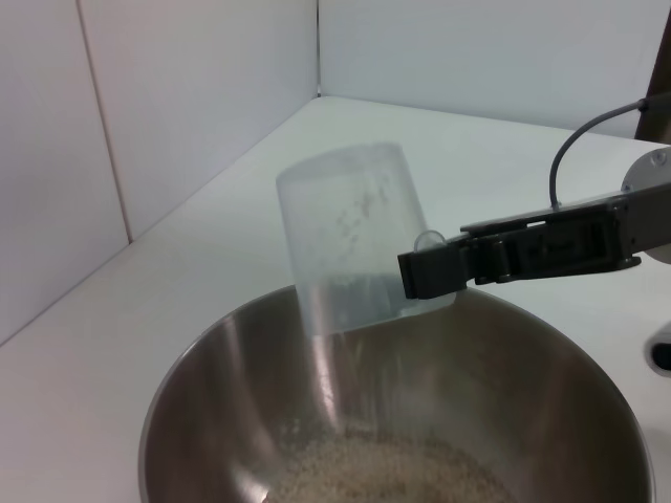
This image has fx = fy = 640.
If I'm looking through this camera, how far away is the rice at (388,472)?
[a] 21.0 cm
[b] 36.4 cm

b

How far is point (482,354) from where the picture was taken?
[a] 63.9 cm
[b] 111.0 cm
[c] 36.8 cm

c

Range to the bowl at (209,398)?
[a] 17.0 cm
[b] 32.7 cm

b

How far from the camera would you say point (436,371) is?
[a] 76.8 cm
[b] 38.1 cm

b

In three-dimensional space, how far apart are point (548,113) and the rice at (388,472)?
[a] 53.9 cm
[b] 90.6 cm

a

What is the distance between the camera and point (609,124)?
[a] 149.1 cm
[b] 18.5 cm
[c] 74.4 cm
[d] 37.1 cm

c

